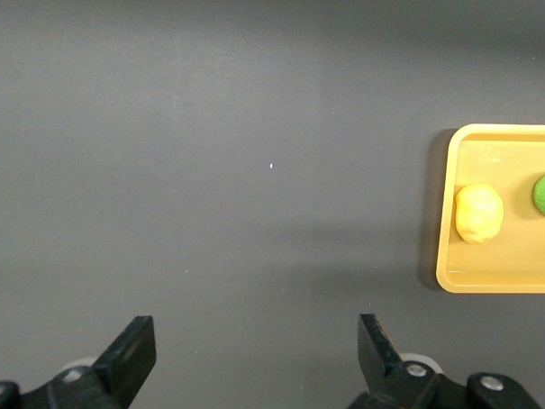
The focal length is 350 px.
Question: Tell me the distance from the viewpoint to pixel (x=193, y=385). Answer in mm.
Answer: 608mm

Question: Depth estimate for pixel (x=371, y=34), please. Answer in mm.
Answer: 509mm

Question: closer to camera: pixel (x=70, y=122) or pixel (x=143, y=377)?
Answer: Pixel (x=143, y=377)

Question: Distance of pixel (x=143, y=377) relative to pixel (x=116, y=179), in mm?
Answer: 460mm

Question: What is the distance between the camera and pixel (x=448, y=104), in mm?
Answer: 526mm

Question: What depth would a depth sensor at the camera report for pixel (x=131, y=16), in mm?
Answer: 506mm

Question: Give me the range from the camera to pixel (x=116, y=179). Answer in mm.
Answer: 546mm

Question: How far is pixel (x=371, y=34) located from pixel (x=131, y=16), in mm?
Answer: 350mm

